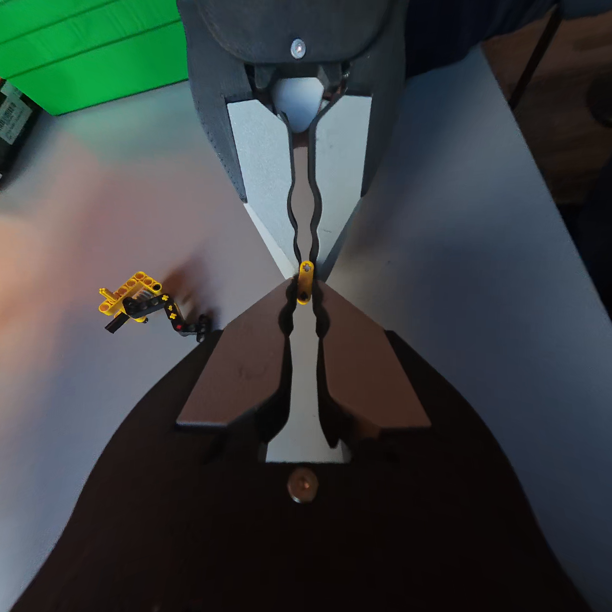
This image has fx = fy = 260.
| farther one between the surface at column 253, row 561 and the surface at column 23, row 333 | surface at column 23, row 333 |
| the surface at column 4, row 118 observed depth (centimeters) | 34 |
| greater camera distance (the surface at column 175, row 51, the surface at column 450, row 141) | surface at column 175, row 51 |
